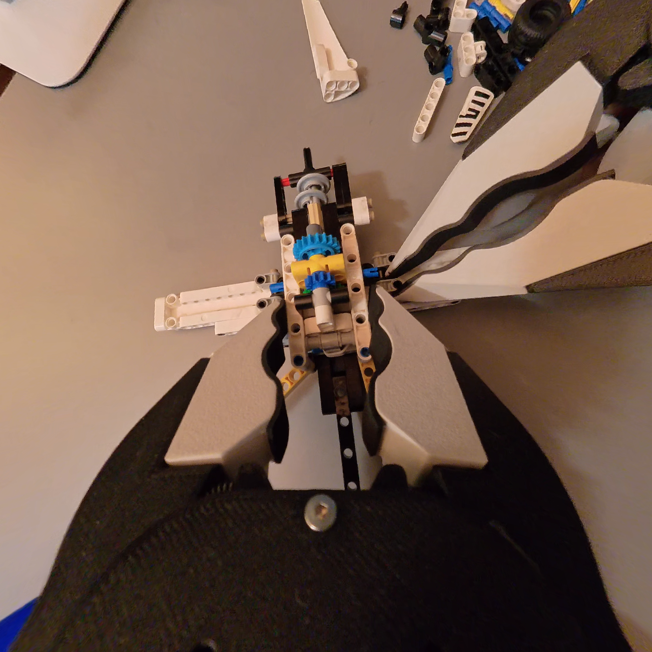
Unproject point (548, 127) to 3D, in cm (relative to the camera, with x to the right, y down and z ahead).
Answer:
(7.9, -7.0, 9.7)

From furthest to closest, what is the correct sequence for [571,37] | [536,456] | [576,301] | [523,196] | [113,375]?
[113,375] > [576,301] > [523,196] > [571,37] > [536,456]

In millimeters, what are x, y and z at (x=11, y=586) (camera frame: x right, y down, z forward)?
(-219, 181, 190)

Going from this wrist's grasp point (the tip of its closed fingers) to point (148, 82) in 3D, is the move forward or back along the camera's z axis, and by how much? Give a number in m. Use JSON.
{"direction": "forward", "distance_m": 0.062}

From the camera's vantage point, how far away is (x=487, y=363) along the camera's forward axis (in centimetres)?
16.2

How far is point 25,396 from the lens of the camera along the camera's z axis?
0.667ft

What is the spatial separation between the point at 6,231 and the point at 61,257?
5.9cm

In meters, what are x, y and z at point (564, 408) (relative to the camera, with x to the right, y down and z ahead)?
(0.134, 0.046, 0.154)

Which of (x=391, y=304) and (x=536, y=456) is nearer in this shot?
(x=536, y=456)

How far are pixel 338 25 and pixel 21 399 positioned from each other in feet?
1.18

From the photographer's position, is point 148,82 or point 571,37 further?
point 148,82

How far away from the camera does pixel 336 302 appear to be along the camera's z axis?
0.12 metres

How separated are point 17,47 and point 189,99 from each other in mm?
171

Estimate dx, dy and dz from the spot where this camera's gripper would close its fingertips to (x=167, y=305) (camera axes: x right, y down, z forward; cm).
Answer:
(-10.9, 0.0, 3.4)

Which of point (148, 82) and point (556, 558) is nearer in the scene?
point (556, 558)

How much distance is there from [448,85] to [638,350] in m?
0.20

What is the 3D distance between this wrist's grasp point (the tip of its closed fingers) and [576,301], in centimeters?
14.5

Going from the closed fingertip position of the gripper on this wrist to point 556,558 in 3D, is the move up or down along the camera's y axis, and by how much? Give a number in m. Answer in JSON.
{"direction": "down", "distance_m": 0.055}

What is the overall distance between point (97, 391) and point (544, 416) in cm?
29.0

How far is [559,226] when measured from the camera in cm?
9.7

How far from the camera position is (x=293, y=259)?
0.14m

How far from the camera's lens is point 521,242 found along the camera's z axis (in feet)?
0.34

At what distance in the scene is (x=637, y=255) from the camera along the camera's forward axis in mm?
84

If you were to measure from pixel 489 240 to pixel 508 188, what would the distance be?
5.3cm

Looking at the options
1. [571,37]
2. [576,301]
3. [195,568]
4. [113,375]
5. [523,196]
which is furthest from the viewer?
[113,375]

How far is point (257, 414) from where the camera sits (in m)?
0.07

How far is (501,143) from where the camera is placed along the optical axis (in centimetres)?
10.7
